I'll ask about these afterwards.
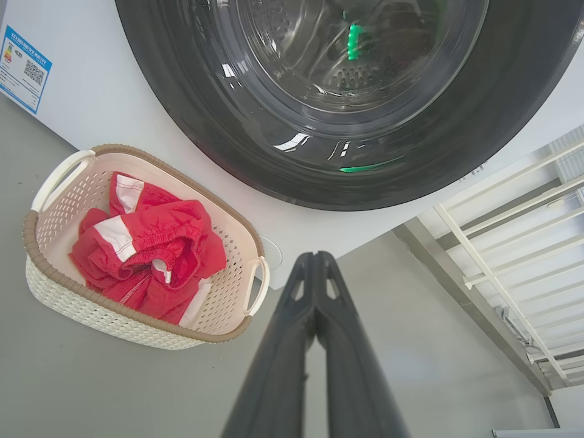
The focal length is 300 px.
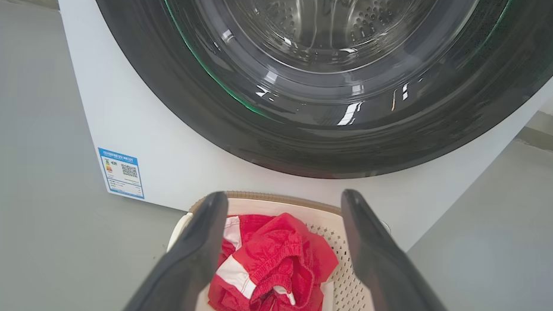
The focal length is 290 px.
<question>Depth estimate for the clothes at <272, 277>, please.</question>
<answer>About 39.8 centimeters</answer>
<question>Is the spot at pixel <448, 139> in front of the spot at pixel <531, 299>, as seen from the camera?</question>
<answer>Yes</answer>
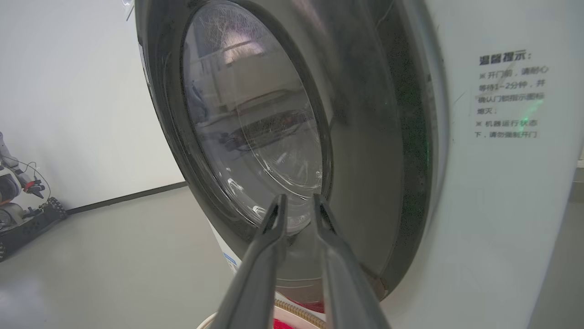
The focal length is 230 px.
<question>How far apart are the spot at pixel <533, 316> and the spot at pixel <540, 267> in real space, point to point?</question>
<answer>About 5.6 centimeters</answer>
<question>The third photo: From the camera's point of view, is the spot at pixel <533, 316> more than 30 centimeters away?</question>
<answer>No</answer>
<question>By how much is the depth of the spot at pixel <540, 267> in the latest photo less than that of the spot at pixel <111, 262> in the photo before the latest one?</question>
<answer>34.5 centimeters</answer>
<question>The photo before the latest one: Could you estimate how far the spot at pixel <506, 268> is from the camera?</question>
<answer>About 71.4 centimeters</answer>
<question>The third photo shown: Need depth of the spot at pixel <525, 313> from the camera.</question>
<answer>About 18.4 centimeters</answer>
